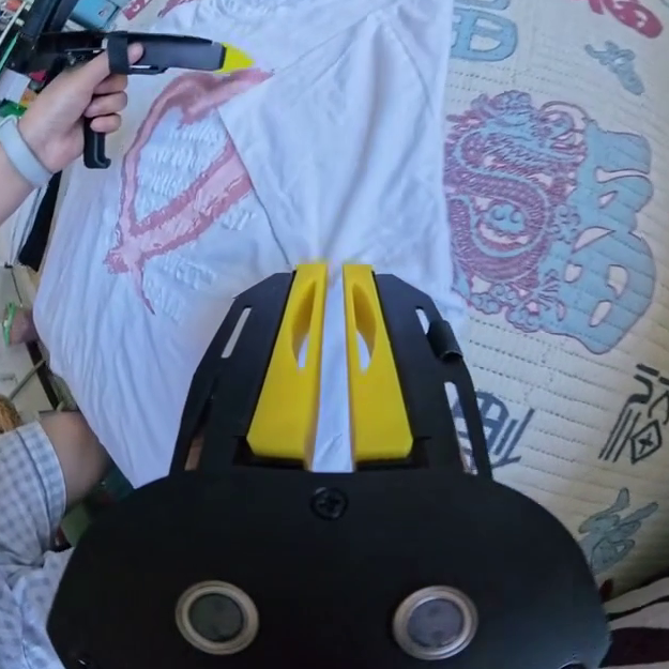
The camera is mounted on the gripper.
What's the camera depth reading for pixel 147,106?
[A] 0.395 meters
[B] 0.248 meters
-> [B]
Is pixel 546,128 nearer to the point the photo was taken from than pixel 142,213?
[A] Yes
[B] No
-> [A]
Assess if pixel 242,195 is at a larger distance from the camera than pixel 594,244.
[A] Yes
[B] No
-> [A]
